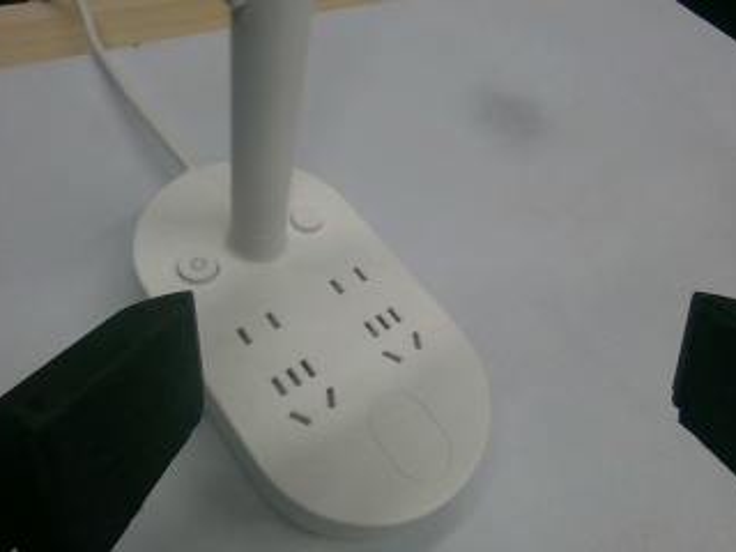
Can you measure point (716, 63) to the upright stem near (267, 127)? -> 54.5 centimeters
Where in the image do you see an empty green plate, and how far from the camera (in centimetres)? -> not in frame
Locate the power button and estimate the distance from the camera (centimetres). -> (196, 267), 20.2 centimeters
